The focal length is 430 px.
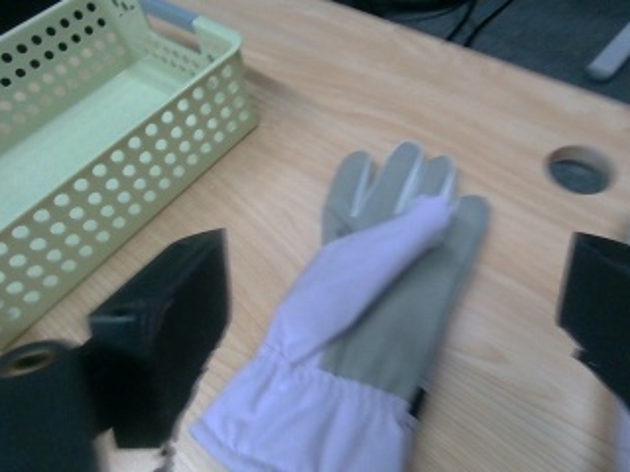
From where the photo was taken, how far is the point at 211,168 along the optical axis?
37.9cm

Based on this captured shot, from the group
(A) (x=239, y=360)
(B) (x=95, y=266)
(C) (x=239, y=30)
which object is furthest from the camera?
(C) (x=239, y=30)

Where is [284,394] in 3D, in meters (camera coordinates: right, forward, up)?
(-0.016, 0.233, -0.086)

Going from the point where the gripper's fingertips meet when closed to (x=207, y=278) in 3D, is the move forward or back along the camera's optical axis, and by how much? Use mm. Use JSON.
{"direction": "back", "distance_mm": 29}

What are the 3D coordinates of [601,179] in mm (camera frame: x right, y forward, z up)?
(217, 305, 43)

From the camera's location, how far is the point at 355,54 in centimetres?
43.2

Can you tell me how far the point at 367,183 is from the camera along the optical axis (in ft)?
1.078

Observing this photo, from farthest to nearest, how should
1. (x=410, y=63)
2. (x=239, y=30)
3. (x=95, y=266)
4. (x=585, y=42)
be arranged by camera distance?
(x=585, y=42)
(x=239, y=30)
(x=410, y=63)
(x=95, y=266)

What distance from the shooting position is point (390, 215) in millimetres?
298

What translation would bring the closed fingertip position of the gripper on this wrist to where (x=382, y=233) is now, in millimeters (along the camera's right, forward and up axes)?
(23, 145, 8)

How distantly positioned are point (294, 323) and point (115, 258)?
0.583 feet

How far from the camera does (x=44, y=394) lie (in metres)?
0.055

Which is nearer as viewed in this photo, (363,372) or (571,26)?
(363,372)

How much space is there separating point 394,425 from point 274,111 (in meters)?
0.294

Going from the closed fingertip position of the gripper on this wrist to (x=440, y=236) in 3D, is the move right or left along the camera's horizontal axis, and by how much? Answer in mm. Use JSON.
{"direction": "right", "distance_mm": 58}

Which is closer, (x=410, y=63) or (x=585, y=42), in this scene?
(x=410, y=63)

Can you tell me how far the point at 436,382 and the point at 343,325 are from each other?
6.7 centimetres

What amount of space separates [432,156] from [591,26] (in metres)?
1.343

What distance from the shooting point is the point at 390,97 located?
390 millimetres

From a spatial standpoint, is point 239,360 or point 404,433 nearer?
point 404,433

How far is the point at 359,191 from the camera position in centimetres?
31.4

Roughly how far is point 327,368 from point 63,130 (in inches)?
14.32

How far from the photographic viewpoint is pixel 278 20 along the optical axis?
48.4 centimetres

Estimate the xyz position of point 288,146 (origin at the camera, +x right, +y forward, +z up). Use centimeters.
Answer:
(-2.2, 37.8, 7.8)

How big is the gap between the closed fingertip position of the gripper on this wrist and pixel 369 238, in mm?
149

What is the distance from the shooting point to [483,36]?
132.3 cm

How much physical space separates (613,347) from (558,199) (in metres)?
0.267
